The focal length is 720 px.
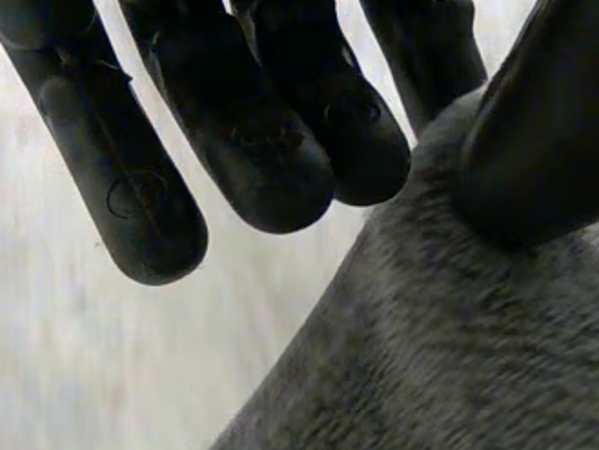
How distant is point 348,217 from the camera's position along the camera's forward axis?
698 mm

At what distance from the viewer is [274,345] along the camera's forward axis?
25.03 inches

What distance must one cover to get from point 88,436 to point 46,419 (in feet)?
0.113

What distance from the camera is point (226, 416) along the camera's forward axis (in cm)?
60.5

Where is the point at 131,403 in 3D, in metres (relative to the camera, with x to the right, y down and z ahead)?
(-0.136, 0.147, 0.591)

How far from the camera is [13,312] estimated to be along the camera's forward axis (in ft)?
1.952

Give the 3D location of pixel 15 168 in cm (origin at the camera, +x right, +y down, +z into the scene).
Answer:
(-24.1, -4.7, 63.8)

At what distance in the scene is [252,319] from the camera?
0.641m

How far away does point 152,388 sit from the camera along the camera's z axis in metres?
0.599

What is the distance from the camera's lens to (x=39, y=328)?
1.952ft

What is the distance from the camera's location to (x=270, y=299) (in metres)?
0.651

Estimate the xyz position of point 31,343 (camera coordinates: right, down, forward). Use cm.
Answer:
(-21.4, 9.6, 59.0)

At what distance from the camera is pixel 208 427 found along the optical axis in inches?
23.56
